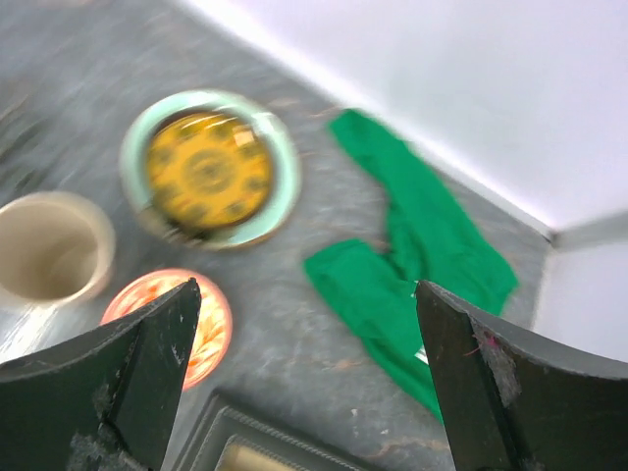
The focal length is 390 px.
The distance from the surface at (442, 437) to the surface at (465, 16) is 51 cm.
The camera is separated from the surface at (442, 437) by 49 cm.
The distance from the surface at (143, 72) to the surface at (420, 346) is 49 cm.
